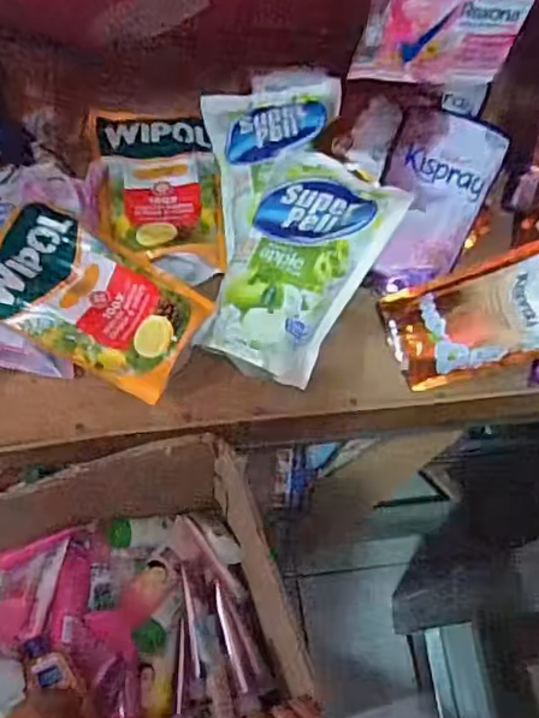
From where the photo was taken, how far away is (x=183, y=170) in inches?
28.86

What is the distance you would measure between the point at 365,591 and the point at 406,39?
43.05 inches

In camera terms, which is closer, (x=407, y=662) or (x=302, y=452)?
(x=302, y=452)

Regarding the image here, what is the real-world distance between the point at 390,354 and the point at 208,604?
36.0cm

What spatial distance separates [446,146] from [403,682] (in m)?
1.01

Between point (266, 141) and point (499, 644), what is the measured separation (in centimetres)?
100.8

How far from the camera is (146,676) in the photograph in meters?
0.78

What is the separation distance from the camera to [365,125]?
29.61 inches

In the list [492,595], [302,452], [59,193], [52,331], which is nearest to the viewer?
[52,331]

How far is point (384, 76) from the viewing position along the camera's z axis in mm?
516

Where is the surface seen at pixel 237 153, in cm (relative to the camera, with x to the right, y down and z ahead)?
(-3.5, -21.7, 74.2)

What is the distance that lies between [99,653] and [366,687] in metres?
0.77

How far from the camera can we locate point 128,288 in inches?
25.52

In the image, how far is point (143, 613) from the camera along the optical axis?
0.75 meters

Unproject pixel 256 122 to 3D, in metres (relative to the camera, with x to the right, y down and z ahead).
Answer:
(-0.015, -0.253, 0.756)

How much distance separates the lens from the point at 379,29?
1.591 ft

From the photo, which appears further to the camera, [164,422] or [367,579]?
[367,579]

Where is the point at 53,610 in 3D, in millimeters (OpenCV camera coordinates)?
(-250, 291, 743)

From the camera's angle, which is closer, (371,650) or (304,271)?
(304,271)

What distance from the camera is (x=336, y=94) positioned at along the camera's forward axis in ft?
2.58

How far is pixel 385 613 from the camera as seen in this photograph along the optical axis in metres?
1.31

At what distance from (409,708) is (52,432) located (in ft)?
3.22

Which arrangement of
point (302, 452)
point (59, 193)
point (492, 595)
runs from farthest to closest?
point (492, 595), point (302, 452), point (59, 193)
